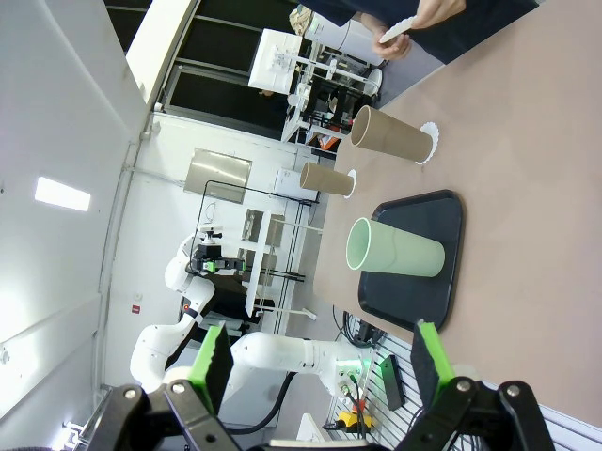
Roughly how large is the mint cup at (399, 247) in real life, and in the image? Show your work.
Physical size ≈ 17.4 cm
Endpoints: (347, 242), (444, 253)
Size in pixels = √((444 - 347)² + (253 - 242)²) = 98 px
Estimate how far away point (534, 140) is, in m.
0.40
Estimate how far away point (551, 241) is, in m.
0.35
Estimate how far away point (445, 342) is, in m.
0.51
